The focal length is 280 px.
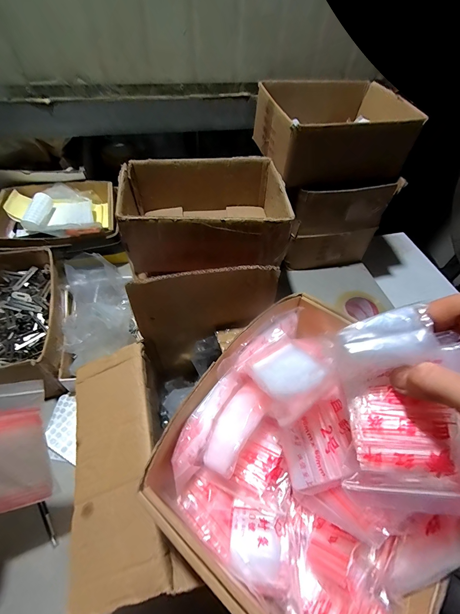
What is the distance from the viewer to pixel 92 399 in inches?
15.99

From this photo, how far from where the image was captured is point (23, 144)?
2.238 ft

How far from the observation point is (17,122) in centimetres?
63.0

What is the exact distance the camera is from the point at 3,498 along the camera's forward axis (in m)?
0.34

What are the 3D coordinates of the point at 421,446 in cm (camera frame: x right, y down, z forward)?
(12.3, 8.9, 18.1)

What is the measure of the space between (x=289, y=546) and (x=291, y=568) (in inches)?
0.61

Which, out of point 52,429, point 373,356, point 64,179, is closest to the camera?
point 373,356

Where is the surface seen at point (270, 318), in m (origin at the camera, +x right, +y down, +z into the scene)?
(0.053, 0.015, 0.369)

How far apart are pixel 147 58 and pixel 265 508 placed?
2.795 feet

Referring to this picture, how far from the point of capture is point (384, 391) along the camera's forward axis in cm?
20.1

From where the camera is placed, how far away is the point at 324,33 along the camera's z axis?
0.66 m

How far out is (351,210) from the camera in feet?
2.19

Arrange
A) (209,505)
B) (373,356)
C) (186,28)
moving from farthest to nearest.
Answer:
(186,28)
(209,505)
(373,356)

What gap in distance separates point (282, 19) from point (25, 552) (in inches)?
43.23

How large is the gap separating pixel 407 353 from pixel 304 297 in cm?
19.0

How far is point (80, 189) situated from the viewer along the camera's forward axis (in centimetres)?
79.0

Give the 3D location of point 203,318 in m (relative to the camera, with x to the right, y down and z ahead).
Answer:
(-0.043, 0.019, 0.450)

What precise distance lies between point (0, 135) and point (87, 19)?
0.32 meters

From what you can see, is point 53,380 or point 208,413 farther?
point 53,380

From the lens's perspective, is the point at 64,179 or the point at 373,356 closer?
the point at 373,356

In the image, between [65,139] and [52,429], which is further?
[65,139]

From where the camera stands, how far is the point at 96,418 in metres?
0.39

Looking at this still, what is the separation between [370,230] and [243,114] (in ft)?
1.45
